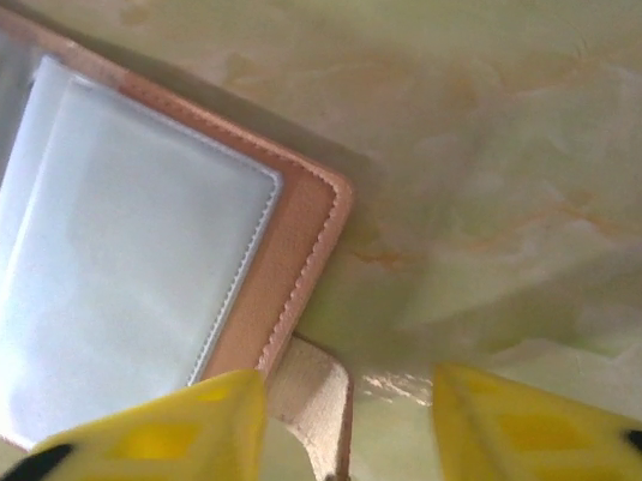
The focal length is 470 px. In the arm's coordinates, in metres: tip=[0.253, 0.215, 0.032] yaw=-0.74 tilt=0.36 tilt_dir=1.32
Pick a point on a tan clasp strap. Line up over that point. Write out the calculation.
Tan clasp strap: pixel (317, 390)
Going straight down, the gripper lands at: (360, 346)
Gap right in the image ≈ -0.011 m
Gap up in the image ≈ -0.010 m
Image right, in the arm's axes = (cos(yaw), sin(yaw)) = (cos(-0.74), sin(-0.74)) = (0.738, -0.674)
Image up, in the arm's axes = (-sin(yaw), cos(yaw)) = (0.674, 0.738)
Move = gap right × image right + gap up × image up = -0.011 × (0.738, -0.674) + (-0.010) × (0.674, 0.738) = (-0.015, 0.000) m
Goal = tip + move = (0.253, 0.215) + (-0.015, 0.000) = (0.238, 0.215) m
Distance to move = √((-0.015)² + 0.000²) = 0.015 m
Lined up to begin with (within 0.02 m)? 0.015 < 0.02, so yes
